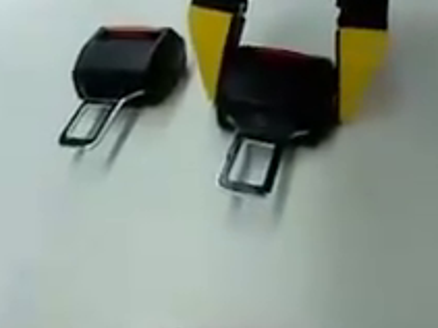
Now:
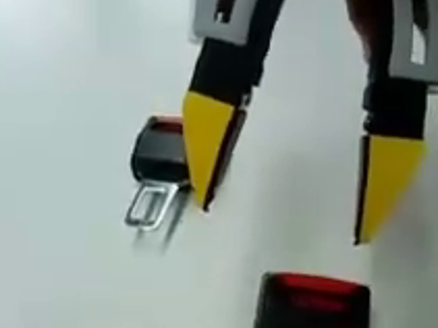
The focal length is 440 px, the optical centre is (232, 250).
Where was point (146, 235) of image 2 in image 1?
[85, 155]
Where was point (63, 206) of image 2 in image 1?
[0, 133]
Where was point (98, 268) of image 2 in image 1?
[30, 196]
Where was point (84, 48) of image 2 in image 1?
out of view
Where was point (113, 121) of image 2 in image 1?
[65, 43]
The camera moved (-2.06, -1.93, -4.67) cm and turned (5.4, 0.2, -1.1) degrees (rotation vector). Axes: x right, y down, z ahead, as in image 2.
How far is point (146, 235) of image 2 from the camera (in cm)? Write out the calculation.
In image 1: (85, 155)
Lens distortion: too large to triangulate
Estimated depth ~ 25.2 cm
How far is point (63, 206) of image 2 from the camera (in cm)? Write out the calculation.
In image 1: (0, 133)
Lens distortion: too large to triangulate
Estimated depth ~ 26.7 cm
